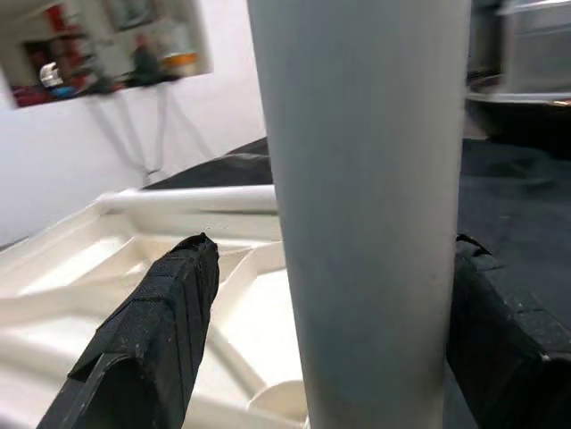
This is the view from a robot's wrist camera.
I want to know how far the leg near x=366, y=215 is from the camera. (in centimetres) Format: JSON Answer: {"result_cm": 6.3}
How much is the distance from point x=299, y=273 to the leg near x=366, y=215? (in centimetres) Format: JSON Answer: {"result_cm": 2.0}
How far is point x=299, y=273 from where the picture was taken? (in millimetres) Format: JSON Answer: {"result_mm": 75}
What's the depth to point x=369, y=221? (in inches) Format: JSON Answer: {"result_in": 2.5}
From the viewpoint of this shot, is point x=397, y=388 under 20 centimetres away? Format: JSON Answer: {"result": true}
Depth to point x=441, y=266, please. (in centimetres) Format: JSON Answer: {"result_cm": 6.8}
